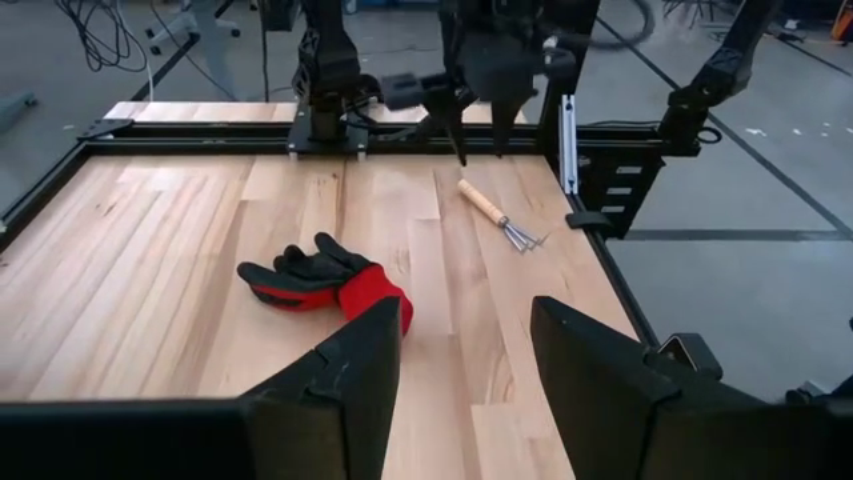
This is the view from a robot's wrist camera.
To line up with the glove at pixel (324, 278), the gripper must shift left.
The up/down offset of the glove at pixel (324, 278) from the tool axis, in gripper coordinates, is 129 mm down.
